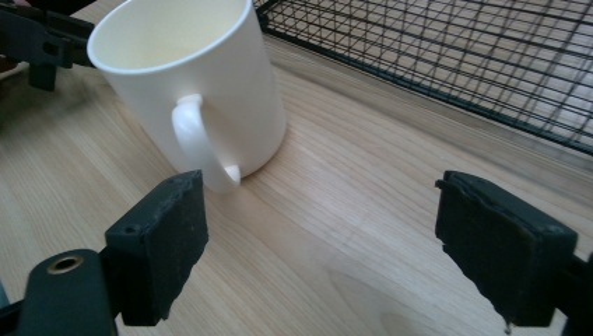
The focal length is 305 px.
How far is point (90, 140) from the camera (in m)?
0.241
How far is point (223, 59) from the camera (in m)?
0.129
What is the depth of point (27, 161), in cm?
24.0
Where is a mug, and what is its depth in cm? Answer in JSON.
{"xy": [192, 84], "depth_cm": 12.9}
